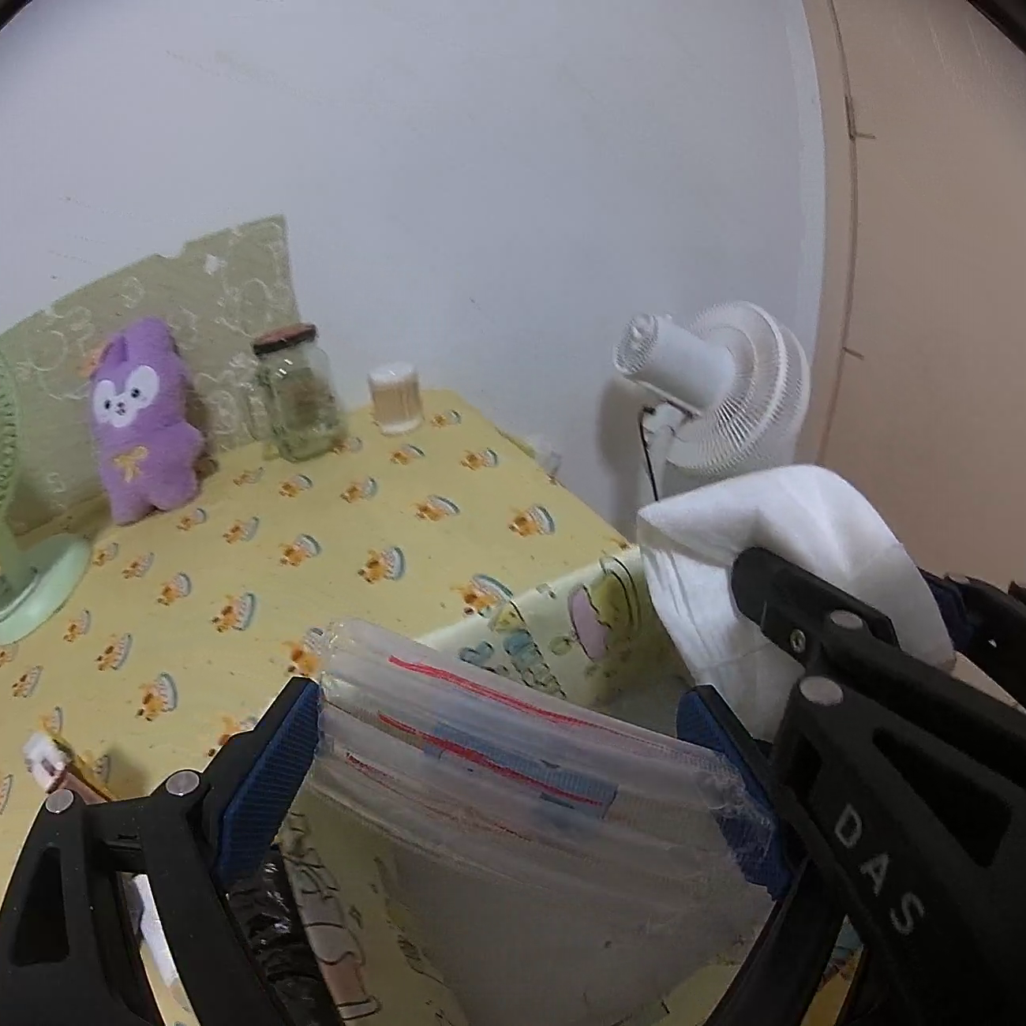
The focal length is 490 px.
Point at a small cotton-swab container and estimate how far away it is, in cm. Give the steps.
Pixel: (397, 399)
Edges: (371, 402), (421, 395)
Span in the image = √((421 - 371)² + (402 - 395)²) = 50 px
Physical span ≈ 5.5 cm
Distance = focal length · physical span / span in the image = 490 · 5.5 / 50 = 53.9 cm
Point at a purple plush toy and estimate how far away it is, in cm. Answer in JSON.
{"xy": [143, 423], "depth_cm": 39.7}
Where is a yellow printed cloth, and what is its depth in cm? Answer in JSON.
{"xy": [257, 553], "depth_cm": 37.0}
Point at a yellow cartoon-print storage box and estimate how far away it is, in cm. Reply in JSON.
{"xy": [557, 632], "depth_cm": 17.7}
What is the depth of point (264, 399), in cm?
45.3
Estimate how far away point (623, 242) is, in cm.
62.1
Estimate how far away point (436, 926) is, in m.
0.15
